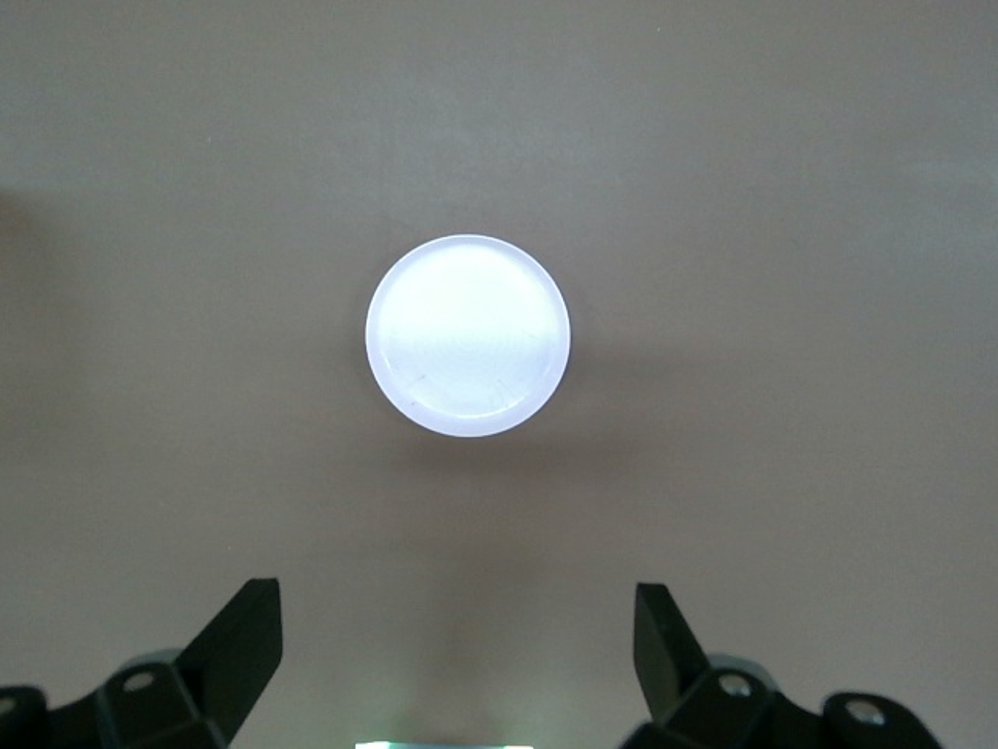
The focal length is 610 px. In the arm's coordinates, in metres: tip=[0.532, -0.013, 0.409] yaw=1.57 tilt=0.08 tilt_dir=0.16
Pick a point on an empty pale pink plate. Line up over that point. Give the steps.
Empty pale pink plate: at (467, 336)
Spot straight below the gripper: (481, 358)
Error right in the picture ~ -0.013 m
Error up in the picture ~ 0.020 m
Picture right, in the arm's axes = (cos(yaw), sin(yaw)) = (cos(1.57), sin(1.57)) = (0.001, 1.000)
Picture up, in the arm's axes = (-sin(yaw), cos(yaw)) = (-1.000, 0.001)
Move = error right * picture right + error up * picture up = -0.013 * (0.001, 1.000) + 0.020 * (-1.000, 0.001) = (-0.020, -0.013) m
New position = tip + move = (0.532, -0.013) + (-0.020, -0.013) = (0.512, -0.026) m
Length of the move = sqrt((-0.020)**2 + (-0.013)**2) = 0.024 m
Lined up before the move (within 0.02 m)? 0.024 >= 0.02, so no
